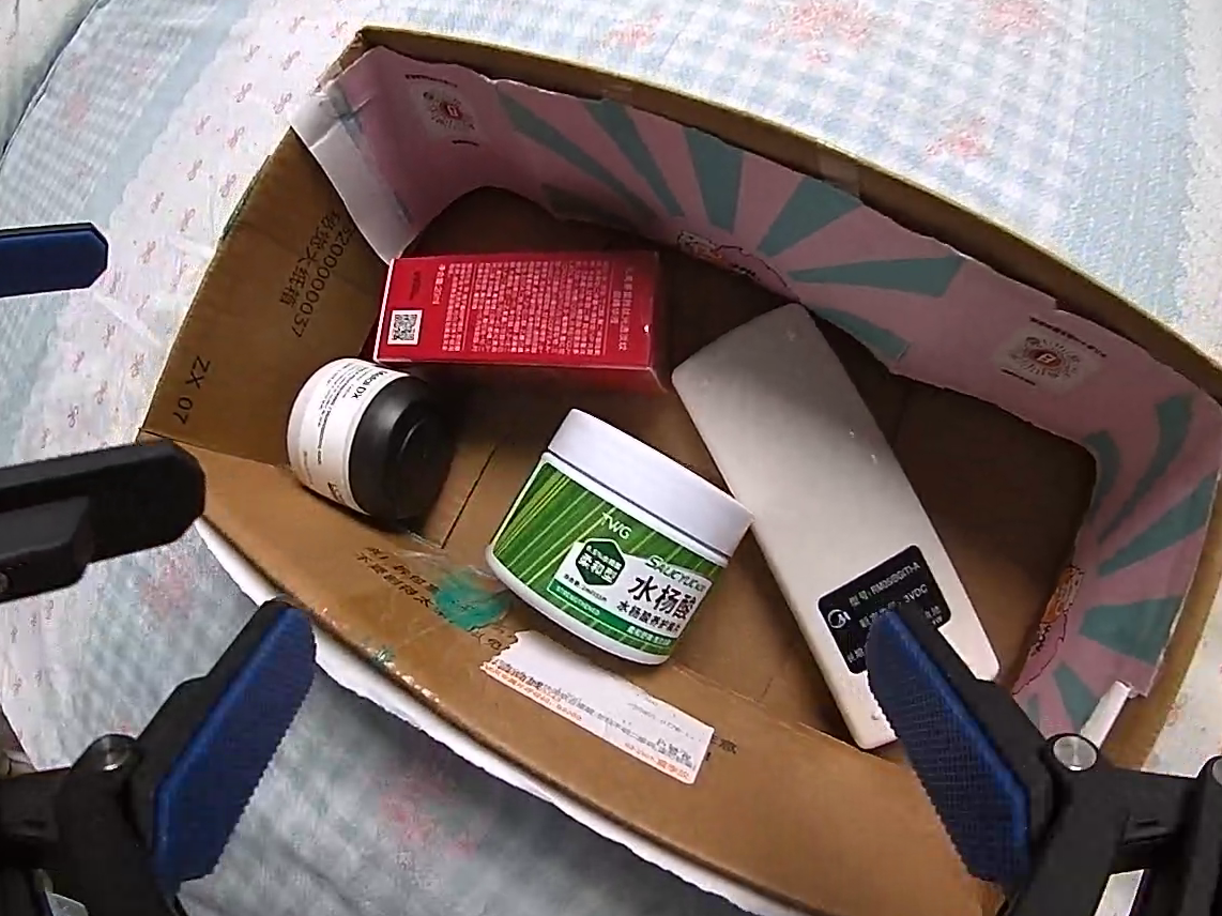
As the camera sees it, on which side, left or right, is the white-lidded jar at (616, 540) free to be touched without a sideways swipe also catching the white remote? Left.
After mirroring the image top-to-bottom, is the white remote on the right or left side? Right.
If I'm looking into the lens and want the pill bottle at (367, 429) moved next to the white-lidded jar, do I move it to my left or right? Left.
